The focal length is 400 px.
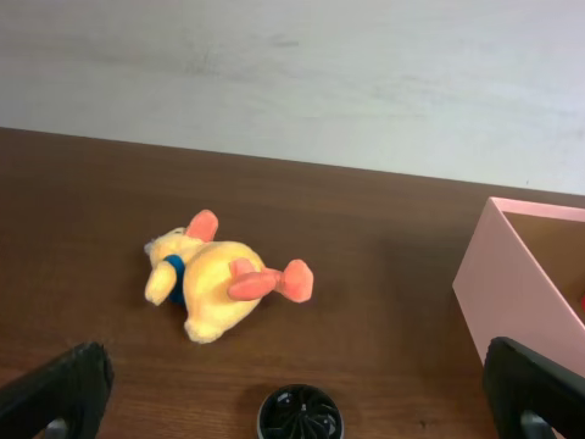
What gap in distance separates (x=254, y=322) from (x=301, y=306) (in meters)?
0.046

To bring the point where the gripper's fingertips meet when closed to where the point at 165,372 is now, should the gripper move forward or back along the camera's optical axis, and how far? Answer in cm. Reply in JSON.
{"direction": "forward", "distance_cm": 18.5}

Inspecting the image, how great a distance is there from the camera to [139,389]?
0.267m

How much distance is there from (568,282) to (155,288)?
1.240ft

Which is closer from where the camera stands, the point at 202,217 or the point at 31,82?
the point at 202,217

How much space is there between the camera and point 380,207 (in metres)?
0.521

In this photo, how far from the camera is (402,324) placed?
0.344 metres

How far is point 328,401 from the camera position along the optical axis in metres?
0.249

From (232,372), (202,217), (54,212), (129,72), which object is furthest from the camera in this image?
(129,72)

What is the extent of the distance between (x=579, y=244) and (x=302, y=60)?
394 mm

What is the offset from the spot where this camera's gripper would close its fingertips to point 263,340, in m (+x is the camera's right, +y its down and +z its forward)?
(-0.023, 0.062, 0.218)

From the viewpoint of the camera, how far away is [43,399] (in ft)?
0.235

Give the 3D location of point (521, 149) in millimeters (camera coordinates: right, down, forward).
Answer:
(348, -107, 596)

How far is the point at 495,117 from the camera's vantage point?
1.880ft

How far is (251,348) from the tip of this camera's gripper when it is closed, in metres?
0.223

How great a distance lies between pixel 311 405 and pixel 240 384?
0.191ft

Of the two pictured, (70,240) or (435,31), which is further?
(435,31)

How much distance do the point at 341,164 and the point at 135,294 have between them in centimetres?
38.4

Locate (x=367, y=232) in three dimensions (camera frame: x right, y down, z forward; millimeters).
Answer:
(88, 15, 467)

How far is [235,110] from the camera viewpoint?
0.587m

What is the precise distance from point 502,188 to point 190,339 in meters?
0.535

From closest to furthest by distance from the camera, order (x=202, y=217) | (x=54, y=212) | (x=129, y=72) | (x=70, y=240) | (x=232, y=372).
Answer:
(x=232, y=372)
(x=202, y=217)
(x=70, y=240)
(x=54, y=212)
(x=129, y=72)

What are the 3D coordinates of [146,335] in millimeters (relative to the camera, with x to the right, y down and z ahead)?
(-112, 90, 305)

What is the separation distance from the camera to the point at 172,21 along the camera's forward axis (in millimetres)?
527

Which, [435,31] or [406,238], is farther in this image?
[435,31]

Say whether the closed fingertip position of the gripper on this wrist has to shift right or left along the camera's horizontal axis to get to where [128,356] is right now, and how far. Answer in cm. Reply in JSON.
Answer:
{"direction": "left", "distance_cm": 11.9}

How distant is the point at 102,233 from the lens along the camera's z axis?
412 mm
